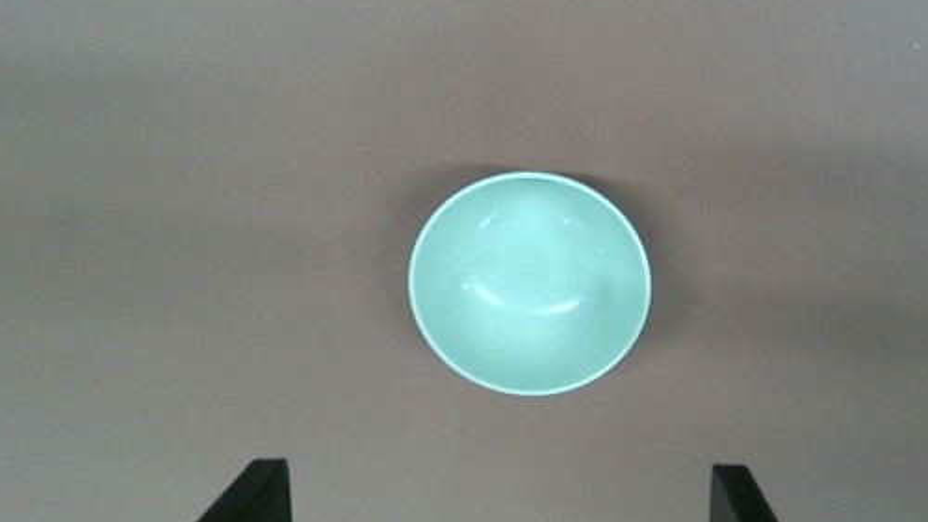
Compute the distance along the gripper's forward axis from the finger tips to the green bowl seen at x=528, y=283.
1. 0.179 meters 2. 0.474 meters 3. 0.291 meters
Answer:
3
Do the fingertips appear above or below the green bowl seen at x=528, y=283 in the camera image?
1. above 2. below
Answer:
2
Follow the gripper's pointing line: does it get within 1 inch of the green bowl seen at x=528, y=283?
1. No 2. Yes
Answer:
2
